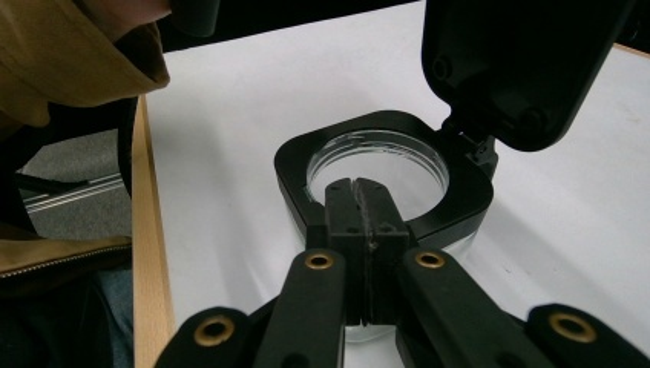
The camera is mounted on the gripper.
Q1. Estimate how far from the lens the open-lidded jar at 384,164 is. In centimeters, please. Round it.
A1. 16cm

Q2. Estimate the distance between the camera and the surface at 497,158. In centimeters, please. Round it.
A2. 16cm

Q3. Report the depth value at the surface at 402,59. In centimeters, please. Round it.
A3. 39cm

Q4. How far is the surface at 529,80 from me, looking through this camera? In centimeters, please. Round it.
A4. 12cm

